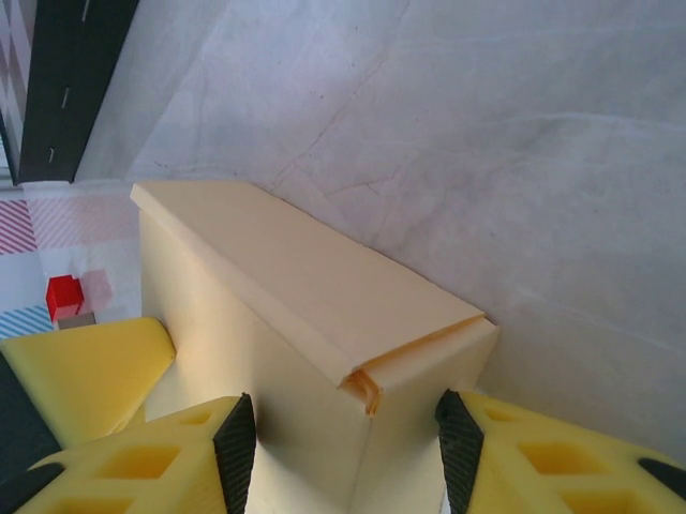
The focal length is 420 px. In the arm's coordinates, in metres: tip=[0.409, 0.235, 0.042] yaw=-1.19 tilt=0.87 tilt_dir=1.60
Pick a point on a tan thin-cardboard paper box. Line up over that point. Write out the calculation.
Tan thin-cardboard paper box: at (346, 347)
Where the gripper would land: (344, 417)
Error right in the picture ≈ 0.010 m
Error up in the picture ≈ 0.023 m
Picture right, in the arm's axes = (cos(yaw), sin(yaw)) = (cos(-1.19), sin(-1.19)) = (0.372, -0.928)
Picture up, in the arm's axes = (-sin(yaw), cos(yaw)) = (0.928, 0.372)
Move = error right × picture right + error up × picture up = 0.010 × (0.372, -0.928) + 0.023 × (0.928, 0.372) = (0.025, -0.001) m
Goal = tip + move = (0.409, 0.235) + (0.025, -0.001) = (0.434, 0.234) m
Length of the move = √(0.025² + (-0.001)²) = 0.025 m
Already lined up (within 0.02 m)? 0.025 ≥ 0.02, so no
